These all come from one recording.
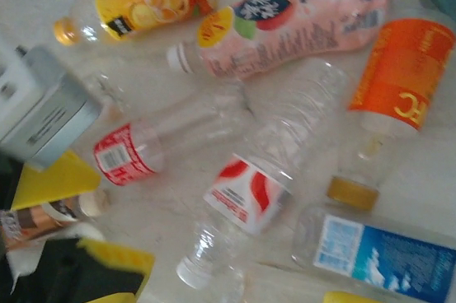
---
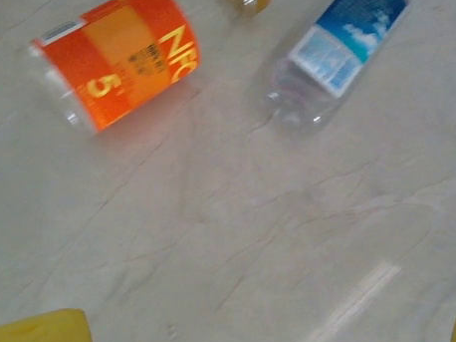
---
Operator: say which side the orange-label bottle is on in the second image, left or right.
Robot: Left.
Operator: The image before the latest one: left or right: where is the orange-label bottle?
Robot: Right.
